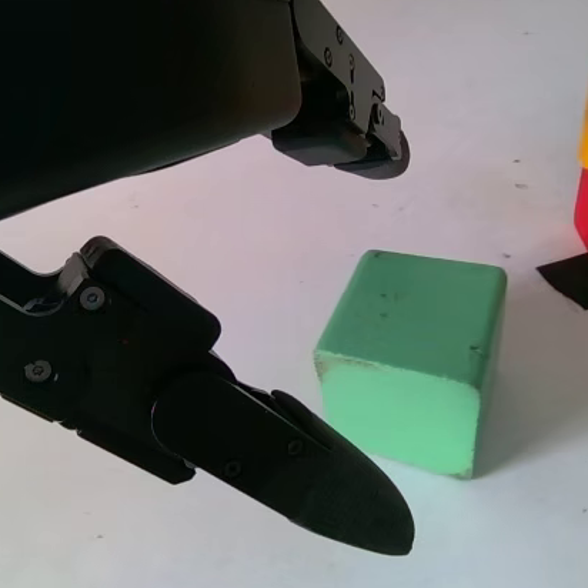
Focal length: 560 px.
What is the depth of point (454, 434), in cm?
16.1
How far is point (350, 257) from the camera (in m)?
0.270
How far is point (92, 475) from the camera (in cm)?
20.6
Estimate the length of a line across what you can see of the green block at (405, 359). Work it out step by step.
Actual span ≈ 6.6 cm
Endpoints: (385, 455), (427, 259)
Apparent span = √((427 − 385)² + (455 − 259)²) = 200 px
